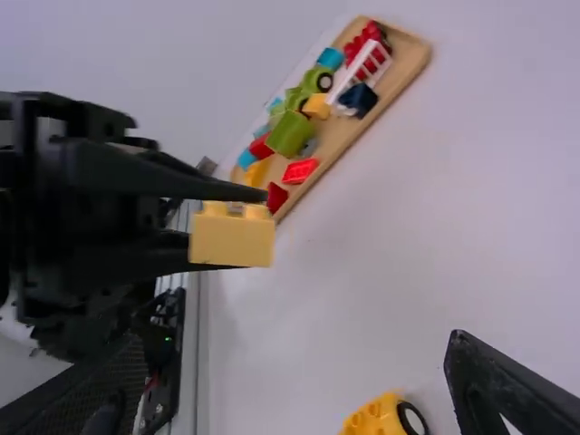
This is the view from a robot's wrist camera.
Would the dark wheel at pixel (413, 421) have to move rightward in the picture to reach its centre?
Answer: no
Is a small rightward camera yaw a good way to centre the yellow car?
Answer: yes
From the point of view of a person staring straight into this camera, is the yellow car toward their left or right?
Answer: left
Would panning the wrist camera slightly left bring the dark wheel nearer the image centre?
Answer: no
